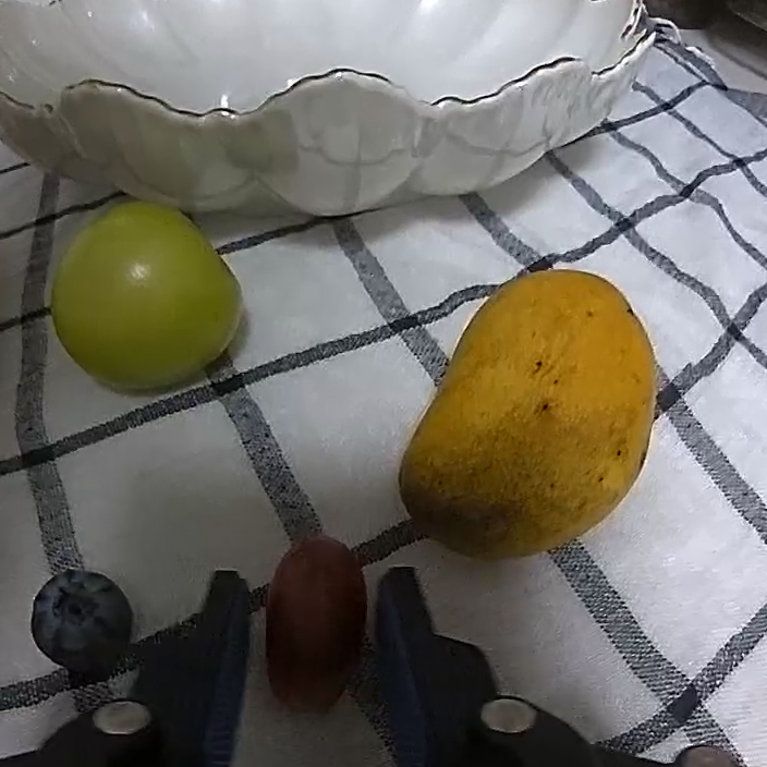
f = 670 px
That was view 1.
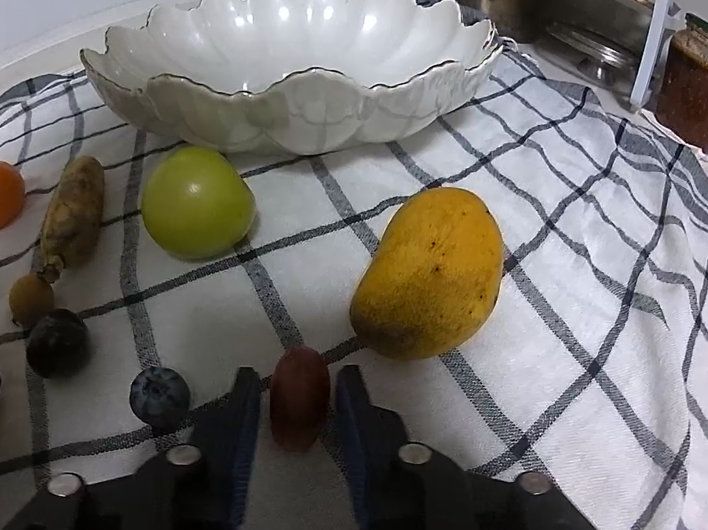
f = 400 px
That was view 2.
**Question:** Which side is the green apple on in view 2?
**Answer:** Left.

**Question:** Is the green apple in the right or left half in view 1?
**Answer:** Left.

